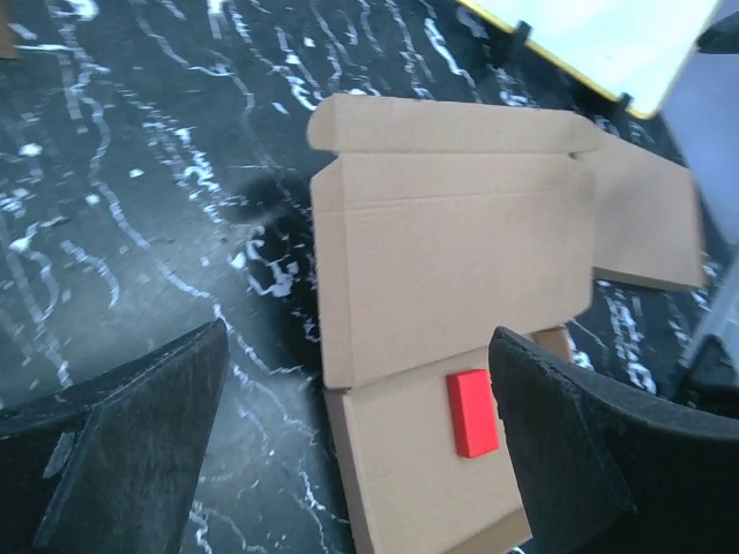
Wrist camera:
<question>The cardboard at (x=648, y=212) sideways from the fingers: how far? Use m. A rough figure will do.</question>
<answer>right by 0.28</answer>
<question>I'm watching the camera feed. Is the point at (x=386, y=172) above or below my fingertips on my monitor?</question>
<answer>above</answer>
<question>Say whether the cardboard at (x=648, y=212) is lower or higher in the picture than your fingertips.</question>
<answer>higher</answer>
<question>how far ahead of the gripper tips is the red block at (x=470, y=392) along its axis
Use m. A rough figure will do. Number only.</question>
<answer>0.06</answer>
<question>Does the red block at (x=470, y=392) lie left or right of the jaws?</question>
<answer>right</answer>
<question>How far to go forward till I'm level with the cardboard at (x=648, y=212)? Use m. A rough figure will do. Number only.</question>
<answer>0.26</answer>
